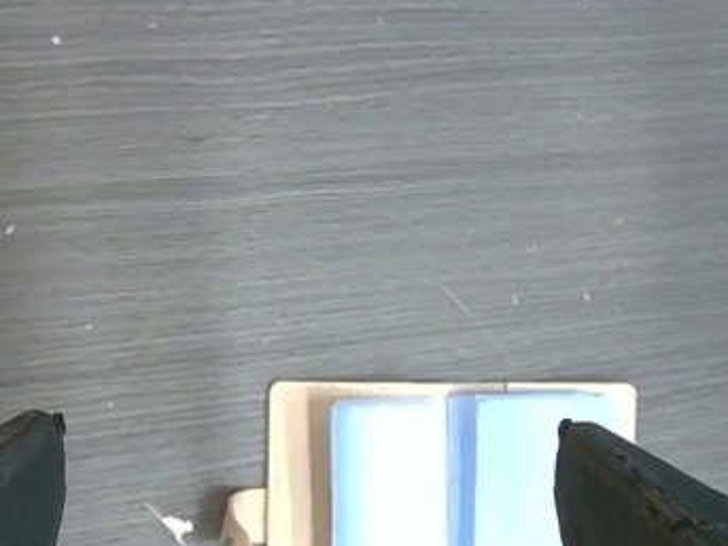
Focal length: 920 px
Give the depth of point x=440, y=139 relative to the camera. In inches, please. 15.2
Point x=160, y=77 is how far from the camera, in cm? 35.3
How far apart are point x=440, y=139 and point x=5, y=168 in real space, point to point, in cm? 17.2
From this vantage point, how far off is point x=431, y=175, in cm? 38.4
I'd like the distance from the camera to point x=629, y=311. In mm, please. 408
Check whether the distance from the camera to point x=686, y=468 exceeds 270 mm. Yep.
